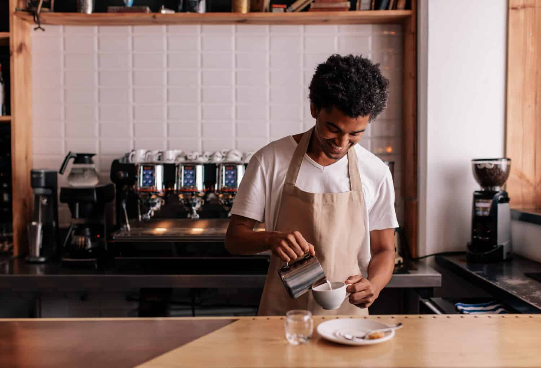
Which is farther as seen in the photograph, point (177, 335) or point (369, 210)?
point (369, 210)

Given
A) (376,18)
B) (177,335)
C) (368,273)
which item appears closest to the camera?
(177,335)

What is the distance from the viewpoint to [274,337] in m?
1.38

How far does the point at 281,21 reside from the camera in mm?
3156

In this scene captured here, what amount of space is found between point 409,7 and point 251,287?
6.34 feet

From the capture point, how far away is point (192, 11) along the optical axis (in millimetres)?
3094

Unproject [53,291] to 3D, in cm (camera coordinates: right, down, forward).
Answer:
(-110, 55, 259)

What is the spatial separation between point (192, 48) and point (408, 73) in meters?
1.36

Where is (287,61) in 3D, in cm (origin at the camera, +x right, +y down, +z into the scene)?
(11, -78, 324)

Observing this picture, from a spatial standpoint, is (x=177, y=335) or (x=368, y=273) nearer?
(x=177, y=335)

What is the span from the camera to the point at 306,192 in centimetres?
181

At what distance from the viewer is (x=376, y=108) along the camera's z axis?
1.61 metres

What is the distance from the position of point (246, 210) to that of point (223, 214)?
139cm

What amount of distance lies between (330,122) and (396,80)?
1822 mm

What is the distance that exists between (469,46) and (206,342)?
2372 millimetres

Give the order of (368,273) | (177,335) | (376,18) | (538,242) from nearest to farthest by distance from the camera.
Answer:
1. (177,335)
2. (368,273)
3. (538,242)
4. (376,18)

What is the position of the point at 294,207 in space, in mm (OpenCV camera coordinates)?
(86, 84, 1825)

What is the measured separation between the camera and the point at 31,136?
325 cm

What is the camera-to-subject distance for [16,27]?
307 cm

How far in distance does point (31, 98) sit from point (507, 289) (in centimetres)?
292

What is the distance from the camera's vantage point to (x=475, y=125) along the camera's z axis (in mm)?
2934

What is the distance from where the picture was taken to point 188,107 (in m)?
3.26

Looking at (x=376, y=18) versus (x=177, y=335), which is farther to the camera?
(x=376, y=18)
